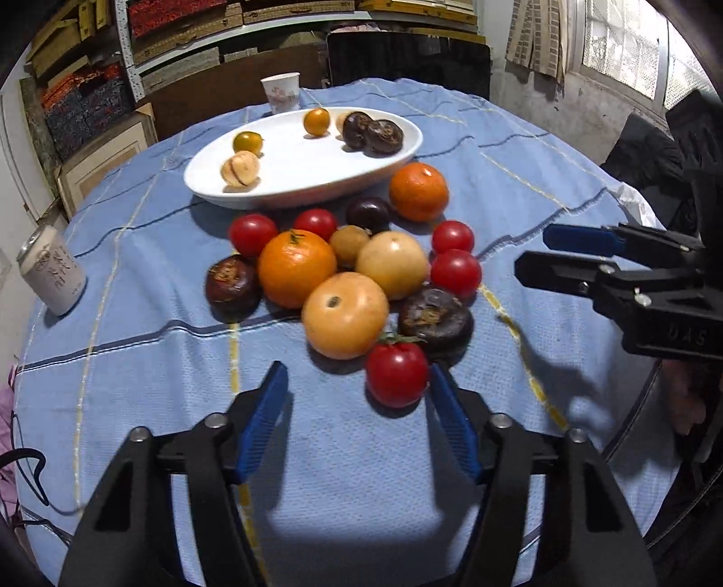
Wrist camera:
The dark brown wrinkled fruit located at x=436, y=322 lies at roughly 13cm from the camera.
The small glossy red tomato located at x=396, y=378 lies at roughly 11cm from the camera.
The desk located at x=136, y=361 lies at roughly 14cm from the camera.
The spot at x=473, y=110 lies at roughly 41cm from the camera.
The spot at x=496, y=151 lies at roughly 30cm from the camera.
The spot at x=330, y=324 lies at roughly 13cm from the camera.
